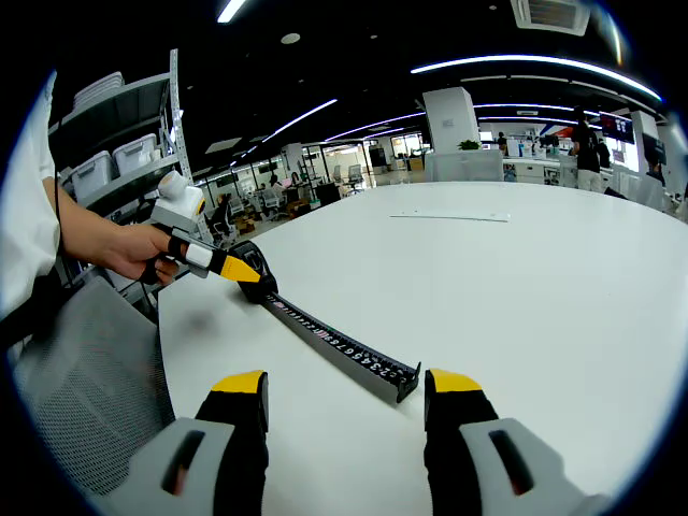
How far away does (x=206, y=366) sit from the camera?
20.5cm

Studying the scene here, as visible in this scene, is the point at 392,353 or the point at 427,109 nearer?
the point at 392,353

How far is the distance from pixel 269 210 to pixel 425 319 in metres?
5.69

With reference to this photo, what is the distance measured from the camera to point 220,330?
26.7 cm

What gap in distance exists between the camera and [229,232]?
404.5 cm

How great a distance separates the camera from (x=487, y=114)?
172.41 inches

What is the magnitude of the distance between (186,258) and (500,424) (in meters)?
0.32

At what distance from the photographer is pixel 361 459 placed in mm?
102

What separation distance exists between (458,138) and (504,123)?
7.316 ft

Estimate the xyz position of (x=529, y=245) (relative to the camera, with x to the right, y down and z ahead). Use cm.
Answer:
(28.8, -3.3, 27.5)

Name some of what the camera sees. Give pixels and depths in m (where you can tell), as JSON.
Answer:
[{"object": "mesh chair", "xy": [98, 399]}, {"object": "blade", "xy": [344, 348], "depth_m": 0.184}]

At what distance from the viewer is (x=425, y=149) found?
4.90 m

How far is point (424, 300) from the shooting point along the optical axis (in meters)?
0.24

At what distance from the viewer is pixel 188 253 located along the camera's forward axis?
0.756 feet

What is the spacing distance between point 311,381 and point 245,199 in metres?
6.01

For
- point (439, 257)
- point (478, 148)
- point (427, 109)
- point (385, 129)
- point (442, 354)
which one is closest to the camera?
point (442, 354)

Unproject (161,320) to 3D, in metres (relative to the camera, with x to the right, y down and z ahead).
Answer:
(-0.369, 0.109, 0.331)

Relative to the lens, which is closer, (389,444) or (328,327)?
(389,444)
